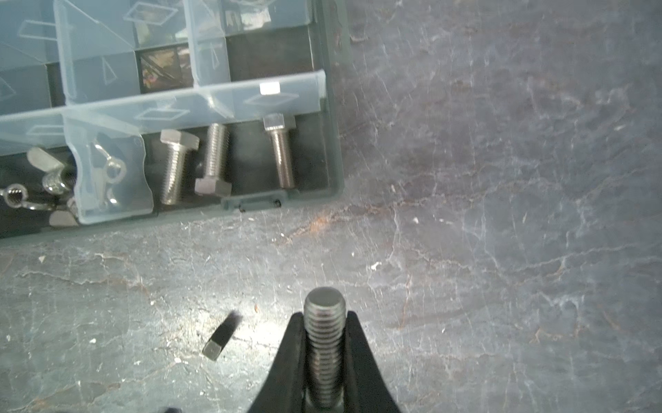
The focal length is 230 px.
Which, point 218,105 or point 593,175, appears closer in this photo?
point 218,105

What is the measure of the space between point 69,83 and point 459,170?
26.2cm

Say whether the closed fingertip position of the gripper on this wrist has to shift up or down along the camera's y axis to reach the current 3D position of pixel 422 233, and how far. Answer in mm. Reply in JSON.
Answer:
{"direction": "up", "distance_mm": 23}

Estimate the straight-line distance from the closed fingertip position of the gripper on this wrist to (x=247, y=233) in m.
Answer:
0.115

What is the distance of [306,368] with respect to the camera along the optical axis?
0.068 meters

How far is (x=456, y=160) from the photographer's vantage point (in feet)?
0.609

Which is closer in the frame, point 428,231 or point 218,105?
point 218,105

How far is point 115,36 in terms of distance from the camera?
0.541 ft

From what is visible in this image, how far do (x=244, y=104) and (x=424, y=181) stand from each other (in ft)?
0.472

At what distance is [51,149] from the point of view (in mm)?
178

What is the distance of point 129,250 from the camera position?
19.0 centimetres

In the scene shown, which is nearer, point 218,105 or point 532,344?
point 218,105

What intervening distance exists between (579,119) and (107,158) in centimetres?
34.6

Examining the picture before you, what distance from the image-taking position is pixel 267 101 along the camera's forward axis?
152 mm

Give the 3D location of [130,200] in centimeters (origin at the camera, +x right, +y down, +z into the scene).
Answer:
(-13.8, 0.2, 16.4)

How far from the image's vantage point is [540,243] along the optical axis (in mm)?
185

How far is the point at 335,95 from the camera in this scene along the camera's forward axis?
18.6 cm

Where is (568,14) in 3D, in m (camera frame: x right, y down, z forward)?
(0.193, -0.136, 0.184)

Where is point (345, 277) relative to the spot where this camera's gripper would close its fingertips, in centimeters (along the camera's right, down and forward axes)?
(1.8, 1.0, 9.3)

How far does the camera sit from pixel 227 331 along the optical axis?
0.587 ft

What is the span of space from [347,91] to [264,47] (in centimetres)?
7.4

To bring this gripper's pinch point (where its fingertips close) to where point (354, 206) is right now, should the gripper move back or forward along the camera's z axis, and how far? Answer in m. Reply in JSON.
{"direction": "forward", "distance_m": 0.092}

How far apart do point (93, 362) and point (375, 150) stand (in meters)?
0.283

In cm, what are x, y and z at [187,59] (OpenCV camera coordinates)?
(-11.1, -10.4, 18.6)

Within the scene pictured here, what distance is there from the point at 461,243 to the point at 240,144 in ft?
0.630
